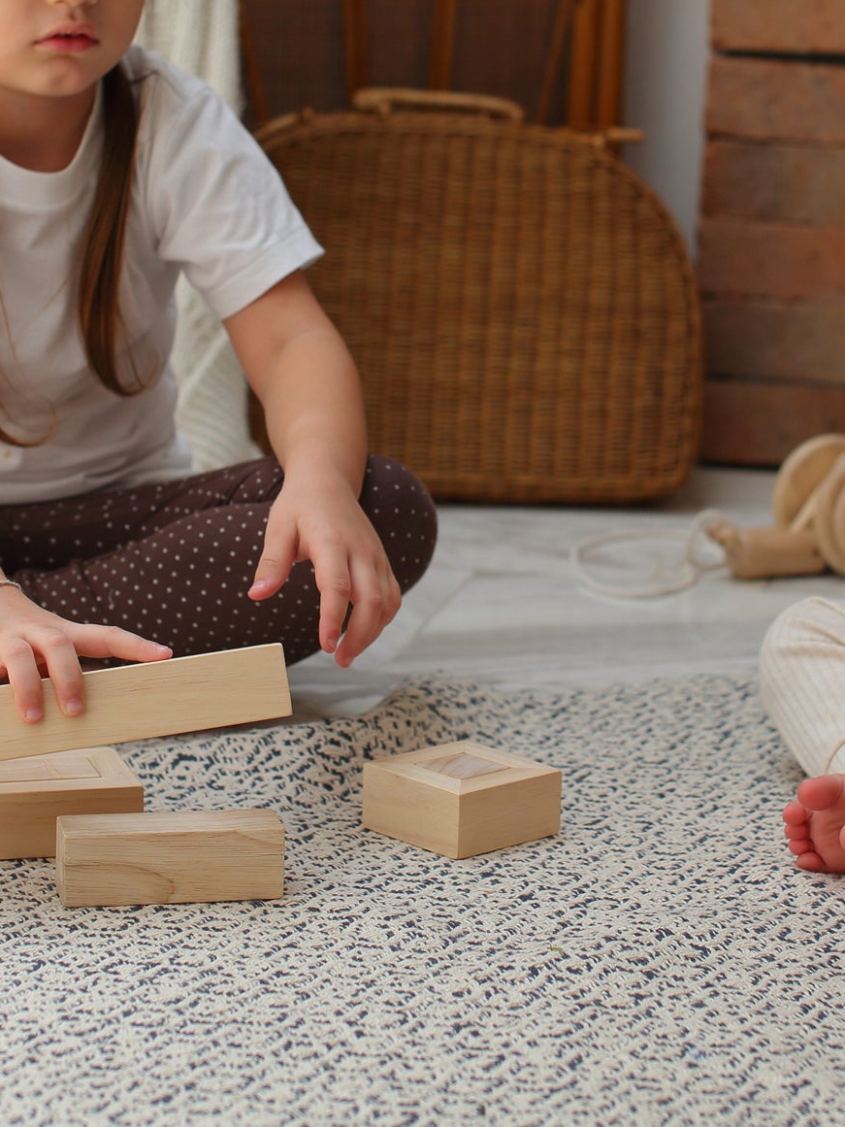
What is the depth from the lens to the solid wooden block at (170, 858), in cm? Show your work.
Opposite edges: (55, 861), (284, 854)
Physical span across the view ≈ 10.1 cm
Apparent span = sqrt((284 - 55)^2 + (861 - 854)^2) = 229 px
Focal length ≈ 4600 px
Distance = focal length * physical span / apparent span = 4600 * 10.1 / 229 = 202.9 cm
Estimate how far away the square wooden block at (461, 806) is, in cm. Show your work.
Opposite edges: (363, 799), (560, 799)
Physical span across the view ≈ 9.0 cm
Apparent span = 560 - 363 = 197 px
Distance = focal length * physical span / apparent span = 4600 * 9.0 / 197 = 210.2 cm
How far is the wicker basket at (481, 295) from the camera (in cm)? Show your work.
Opposite edges: (315, 295), (699, 295)
Physical span across the view ≈ 24.0 cm
Apparent span = 699 - 315 = 384 px
Distance = focal length * physical span / apparent span = 4600 * 24.0 / 384 = 287.5 cm
